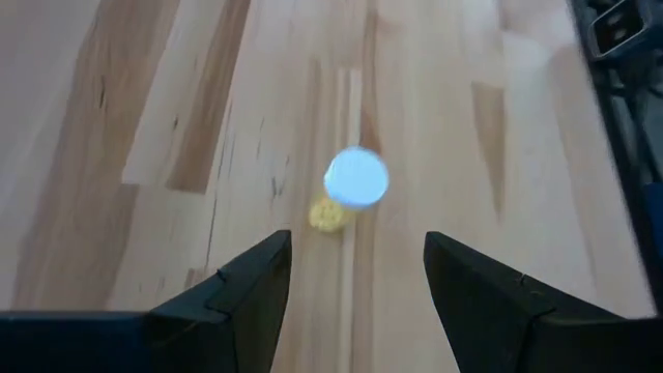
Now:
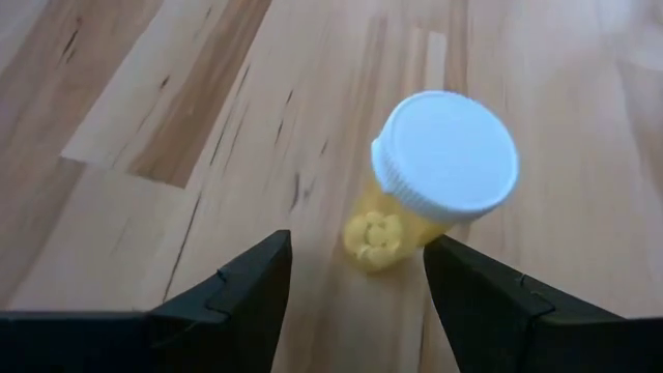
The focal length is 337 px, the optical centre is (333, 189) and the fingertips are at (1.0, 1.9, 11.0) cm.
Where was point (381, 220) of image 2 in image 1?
[330, 204]
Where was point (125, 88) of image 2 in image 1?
[150, 130]
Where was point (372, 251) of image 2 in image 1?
[326, 222]
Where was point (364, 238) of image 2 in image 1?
[321, 215]
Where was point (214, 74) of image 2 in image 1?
[208, 114]
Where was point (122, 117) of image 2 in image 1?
[153, 151]
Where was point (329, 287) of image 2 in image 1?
[302, 246]
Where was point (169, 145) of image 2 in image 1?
[189, 167]
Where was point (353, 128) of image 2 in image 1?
[306, 144]
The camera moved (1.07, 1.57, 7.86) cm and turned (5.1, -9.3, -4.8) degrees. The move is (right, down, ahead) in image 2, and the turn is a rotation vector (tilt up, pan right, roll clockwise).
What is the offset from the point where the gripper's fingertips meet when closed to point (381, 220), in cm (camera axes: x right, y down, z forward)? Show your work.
Match in image 1: (330, 204)
Lens distortion: small
Corrected for the turn = (330, 204) rotated by (-5.1, 9.3, 4.8) degrees = (383, 237)
Disparity in y = 237 - 220 = 17 px
Pixels from centre = 237 - 189 = 48 px
Depth = (focal length * move down - pixels from centre * move ahead) / disparity = (337 * 1.57 - 48 * 7.86) / 17 = (529.09 - 377.28) / 17 = 151.81 / 17 = 8.9 cm
Right of the camera = (x - centre x) * depth / focal length = (381 - 333) * 8.9 / 337 = 1.3 cm
Down from the camera = (y - centre y) * depth / focal length = (220 - 189) * 8.9 / 337 = 0.8 cm
Offset = (right, down, depth) - fingertips = (1.3, 0.8, 8.9) - (1.0, 1.9, 11.0) = (0.3, -1.1, -2.1) cm
Between the fingers? maybe
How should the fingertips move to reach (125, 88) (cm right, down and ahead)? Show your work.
Match in image 1: (150, 130)
Lens distortion: small
Corrected for the turn = (150, 130) rotated by (-5.1, 9.3, 4.8) degrees = (221, 152)
Disparity in x = 221 - 125 = 96 px
Pixels from centre = 221 - 333 = -112 px
Depth = (focal length * move right - pixels from centre * move ahead) / disparity = (337 * 1.07 - (-112) * 7.86) / 96 = (360.59 - (-880.32)) / 96 = 1240.91 / 96 = 12.9 cm
Right of the camera = (x - centre x) * depth / focal length = (125 - 333) * 12.9 / 337 = -8.0 cm
Down from the camera = (y - centre y) * depth / focal length = (88 - 189) * 12.9 / 337 = -3.9 cm
Offset = (right, down, depth) - fingertips = (-8.0, -3.9, 12.9) - (1.0, 1.9, 11.0) = (-9.0, -5.8, 1.9) cm
Between the fingers? no
